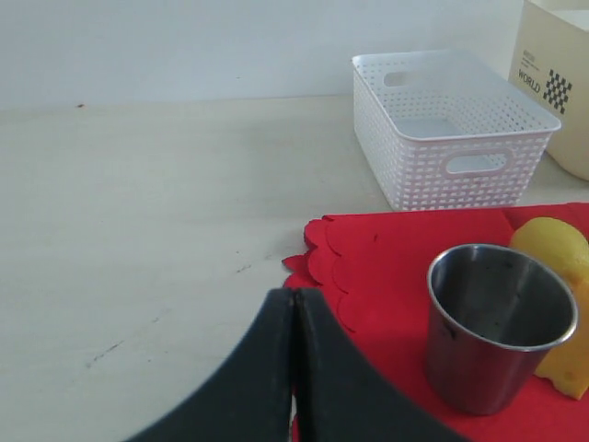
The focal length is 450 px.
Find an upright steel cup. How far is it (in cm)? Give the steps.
Location: (497, 328)
Edge pixels: (428, 378), (537, 260)
Size in the image = sqrt((537 - 428)**2 + (378 - 260)**2) = 161 px
True size ~ 9.8 cm
Distance = focal length * true size / size in the image = 450 * 9.8 / 161 = 27.4 cm
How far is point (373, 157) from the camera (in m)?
0.49
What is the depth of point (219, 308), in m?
0.35
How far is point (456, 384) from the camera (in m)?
0.27
